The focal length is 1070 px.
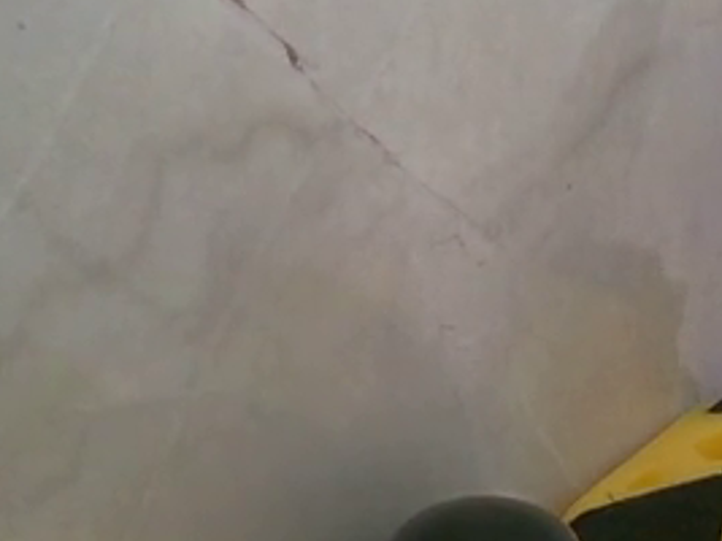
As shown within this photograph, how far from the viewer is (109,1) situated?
0.262 feet

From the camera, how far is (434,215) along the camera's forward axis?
106 mm

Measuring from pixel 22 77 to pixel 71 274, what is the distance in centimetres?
1.4

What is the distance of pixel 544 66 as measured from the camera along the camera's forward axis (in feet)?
0.375

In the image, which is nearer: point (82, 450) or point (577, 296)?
point (82, 450)

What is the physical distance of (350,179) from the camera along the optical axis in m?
0.098

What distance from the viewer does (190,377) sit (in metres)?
0.090

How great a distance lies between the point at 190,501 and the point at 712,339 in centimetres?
8.8

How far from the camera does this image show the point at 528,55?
0.112 m

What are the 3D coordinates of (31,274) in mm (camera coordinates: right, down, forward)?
(-23, 0, 79)

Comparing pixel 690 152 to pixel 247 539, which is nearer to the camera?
pixel 247 539

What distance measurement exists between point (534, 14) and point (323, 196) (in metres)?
0.033

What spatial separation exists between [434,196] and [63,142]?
3.9 cm

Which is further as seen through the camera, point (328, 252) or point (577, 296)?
point (577, 296)

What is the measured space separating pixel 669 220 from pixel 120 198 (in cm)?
7.9

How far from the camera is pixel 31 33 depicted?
0.076m

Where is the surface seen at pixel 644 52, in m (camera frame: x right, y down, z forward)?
(0.034, -0.026, 0.126)

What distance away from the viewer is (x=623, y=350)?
0.441 ft

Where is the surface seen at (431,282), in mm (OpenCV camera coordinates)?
(7, 1, 108)

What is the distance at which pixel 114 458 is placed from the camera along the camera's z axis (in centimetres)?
8.6
